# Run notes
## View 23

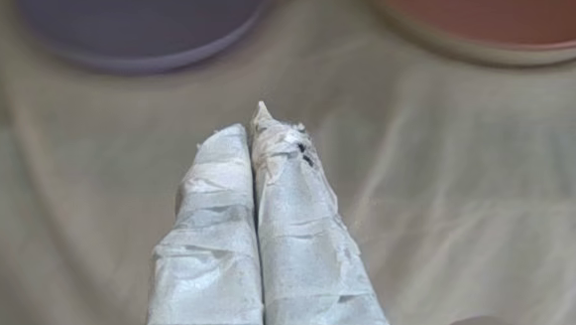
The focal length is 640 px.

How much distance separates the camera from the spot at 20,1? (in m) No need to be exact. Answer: ~0.46 m
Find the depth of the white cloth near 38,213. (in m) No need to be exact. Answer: ~0.43 m
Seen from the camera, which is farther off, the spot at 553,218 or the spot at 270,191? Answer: The spot at 553,218
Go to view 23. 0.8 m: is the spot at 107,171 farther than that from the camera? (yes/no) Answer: No
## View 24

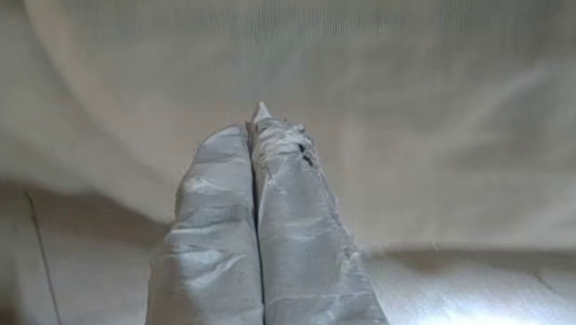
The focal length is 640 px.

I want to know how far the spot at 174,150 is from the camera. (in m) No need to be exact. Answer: ~0.30 m
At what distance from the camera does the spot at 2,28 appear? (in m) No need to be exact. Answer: ~0.24 m
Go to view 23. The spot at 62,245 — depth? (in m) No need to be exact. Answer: ~0.45 m
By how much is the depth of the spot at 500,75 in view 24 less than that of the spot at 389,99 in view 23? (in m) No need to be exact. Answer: 0.21 m
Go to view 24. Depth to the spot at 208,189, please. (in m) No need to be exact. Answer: ~0.10 m
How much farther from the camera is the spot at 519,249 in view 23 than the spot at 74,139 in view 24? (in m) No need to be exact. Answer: 0.22 m
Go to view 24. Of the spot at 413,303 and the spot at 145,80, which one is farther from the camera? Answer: The spot at 413,303
